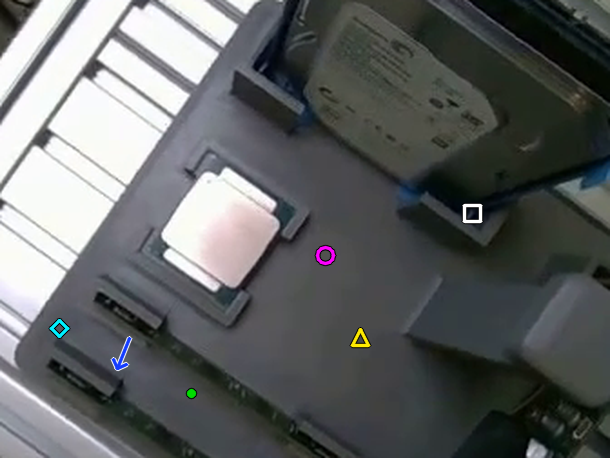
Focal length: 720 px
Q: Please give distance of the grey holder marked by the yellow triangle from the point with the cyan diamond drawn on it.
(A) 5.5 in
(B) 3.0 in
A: A
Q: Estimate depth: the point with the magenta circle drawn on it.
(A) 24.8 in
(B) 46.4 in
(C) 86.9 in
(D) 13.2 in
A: D
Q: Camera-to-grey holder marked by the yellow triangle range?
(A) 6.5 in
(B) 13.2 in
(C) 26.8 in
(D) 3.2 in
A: B
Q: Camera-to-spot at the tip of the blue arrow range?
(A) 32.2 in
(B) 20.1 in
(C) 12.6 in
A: C
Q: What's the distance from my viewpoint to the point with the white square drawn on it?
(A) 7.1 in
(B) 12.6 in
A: B
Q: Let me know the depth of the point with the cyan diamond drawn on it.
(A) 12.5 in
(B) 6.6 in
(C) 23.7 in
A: A
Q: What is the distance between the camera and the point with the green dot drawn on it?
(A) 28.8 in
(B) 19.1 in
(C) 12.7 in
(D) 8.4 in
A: C
